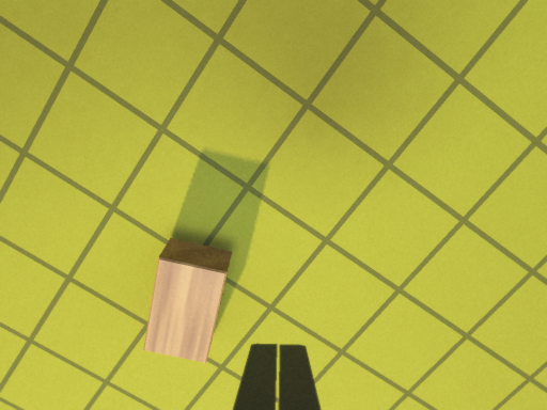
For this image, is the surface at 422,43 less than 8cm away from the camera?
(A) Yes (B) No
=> B
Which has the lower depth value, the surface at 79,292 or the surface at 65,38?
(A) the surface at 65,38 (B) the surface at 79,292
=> A
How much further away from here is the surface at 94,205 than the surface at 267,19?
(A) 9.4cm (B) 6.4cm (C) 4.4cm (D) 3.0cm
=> D
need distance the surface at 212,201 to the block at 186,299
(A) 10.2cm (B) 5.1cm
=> B
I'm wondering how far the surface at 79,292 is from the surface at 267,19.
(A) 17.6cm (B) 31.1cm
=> A
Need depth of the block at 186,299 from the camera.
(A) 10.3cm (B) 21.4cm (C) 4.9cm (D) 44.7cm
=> B
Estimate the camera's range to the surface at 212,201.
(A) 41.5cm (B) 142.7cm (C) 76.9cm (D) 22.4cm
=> D
